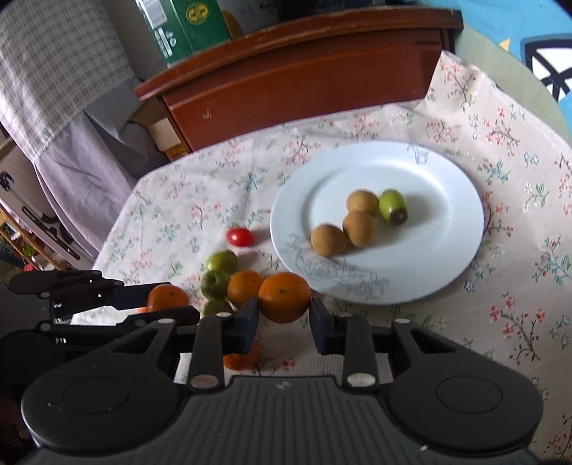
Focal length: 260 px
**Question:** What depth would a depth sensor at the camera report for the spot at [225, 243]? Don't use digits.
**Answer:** twenty-eight centimetres

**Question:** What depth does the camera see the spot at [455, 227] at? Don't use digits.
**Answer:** twenty centimetres

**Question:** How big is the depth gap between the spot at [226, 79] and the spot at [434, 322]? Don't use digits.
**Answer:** sixteen centimetres

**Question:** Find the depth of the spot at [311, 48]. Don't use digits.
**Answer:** twenty-nine centimetres

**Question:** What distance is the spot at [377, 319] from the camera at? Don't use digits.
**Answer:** eighteen centimetres

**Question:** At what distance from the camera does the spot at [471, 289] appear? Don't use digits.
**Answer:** seventeen centimetres

